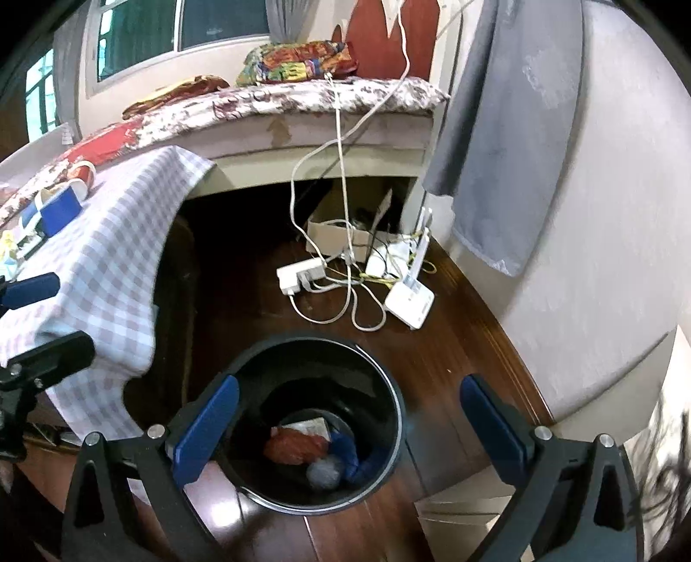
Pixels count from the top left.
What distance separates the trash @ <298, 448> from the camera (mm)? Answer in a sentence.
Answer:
In camera coordinates, the trash @ <298, 448> has a depth of 392 mm.
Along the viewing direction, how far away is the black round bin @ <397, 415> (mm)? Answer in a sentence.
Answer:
The z-distance from the camera to the black round bin @ <397, 415> is 290 mm.
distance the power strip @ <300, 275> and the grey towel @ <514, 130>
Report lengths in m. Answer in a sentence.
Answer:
The segment joining the power strip @ <300, 275> and the grey towel @ <514, 130> has a length of 0.609 m.
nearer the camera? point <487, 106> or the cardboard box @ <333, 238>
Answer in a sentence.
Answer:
When point <487, 106> and the cardboard box @ <333, 238> are compared by distance to the camera, the closer is point <487, 106>.
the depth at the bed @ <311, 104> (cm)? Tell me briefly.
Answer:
The depth of the bed @ <311, 104> is 49.2 cm.
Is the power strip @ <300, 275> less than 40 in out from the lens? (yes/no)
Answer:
Yes.
